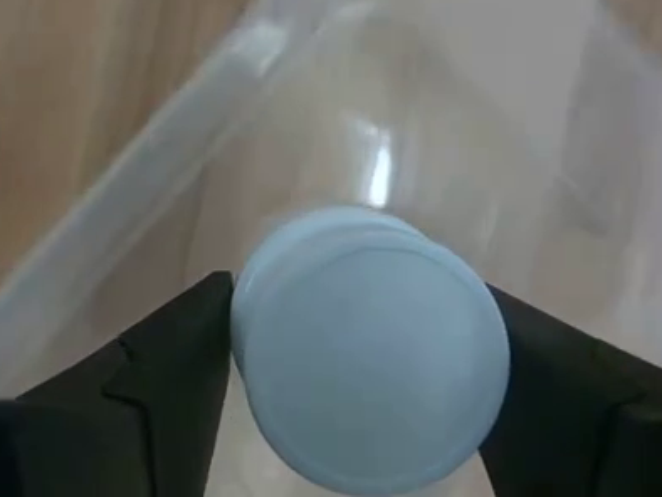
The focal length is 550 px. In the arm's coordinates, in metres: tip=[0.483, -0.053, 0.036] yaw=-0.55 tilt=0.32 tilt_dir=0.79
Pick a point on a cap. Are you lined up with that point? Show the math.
Cap: pixel (373, 333)
Going straight down, the gripper lands at: (339, 291)
Error right in the picture: about -0.002 m
Error up in the picture: about 0.003 m
Picture right, in the arm's axes = (cos(yaw), sin(yaw)) = (cos(-0.55), sin(-0.55)) = (0.853, -0.523)
Picture up, in the arm's axes = (-sin(yaw), cos(yaw)) = (0.523, 0.853)
Move = error right * picture right + error up * picture up = -0.002 * (0.853, -0.523) + 0.003 * (0.523, 0.853) = (0.000, 0.004) m
Goal = tip + move = (0.483, -0.053) + (0.000, 0.004) = (0.483, -0.049) m
Length of the move = sqrt(0.000^2 + 0.004^2) = 0.004 m
Lined up (within 0.02 m)? 0.004 < 0.02, so yes
